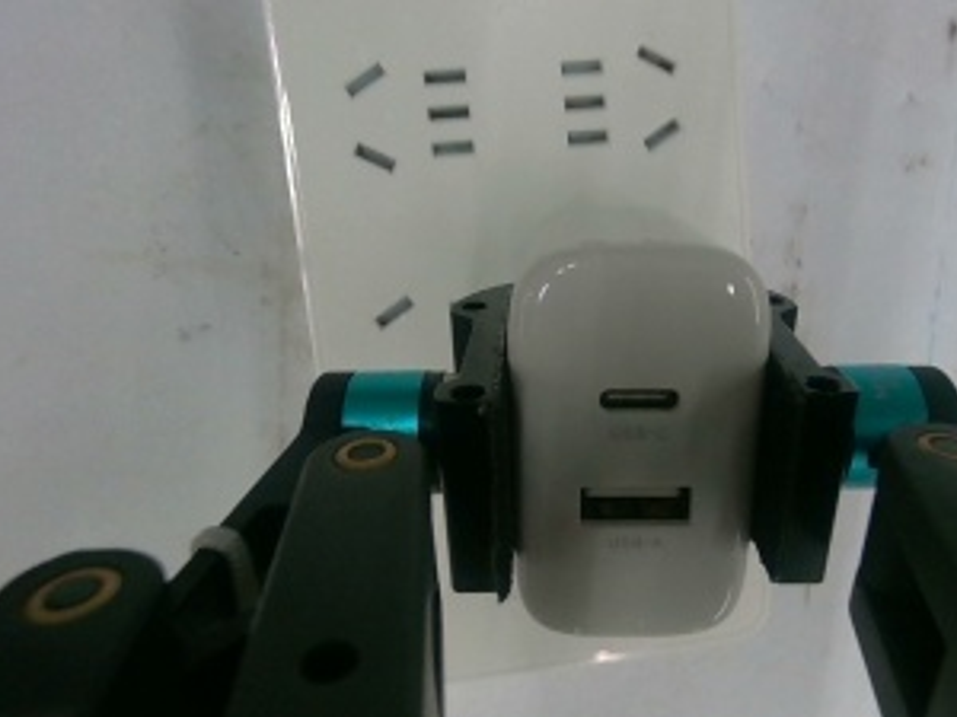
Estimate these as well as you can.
[INFO] the white charger grasp width: 3 centimeters
[INFO] the white charger tip-to-tip length: 5 centimeters
[INFO] the white charger depth estimate: 9 centimeters
